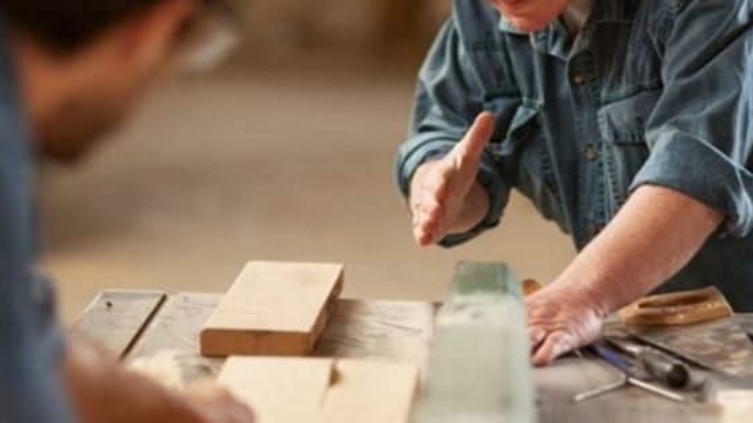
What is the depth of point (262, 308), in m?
2.340
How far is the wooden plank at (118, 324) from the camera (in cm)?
243.4
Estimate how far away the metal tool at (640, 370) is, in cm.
225.4
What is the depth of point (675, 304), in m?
2.434
